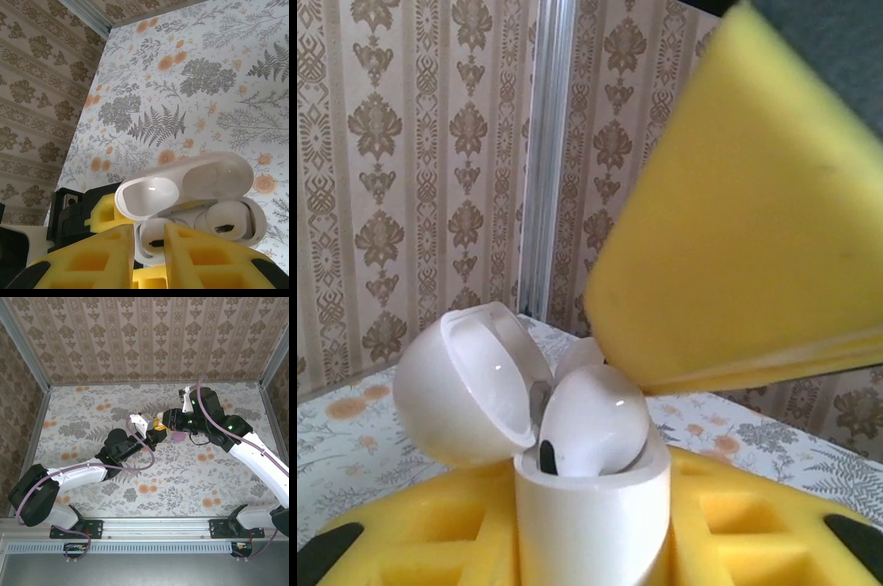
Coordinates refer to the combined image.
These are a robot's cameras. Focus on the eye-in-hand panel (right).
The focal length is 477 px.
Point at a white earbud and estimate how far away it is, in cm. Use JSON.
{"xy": [598, 416], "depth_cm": 6.3}
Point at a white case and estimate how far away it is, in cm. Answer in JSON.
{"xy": [585, 513], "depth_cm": 5.5}
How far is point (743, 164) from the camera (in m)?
0.042
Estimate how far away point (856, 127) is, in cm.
3.7
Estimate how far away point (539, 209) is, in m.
0.799
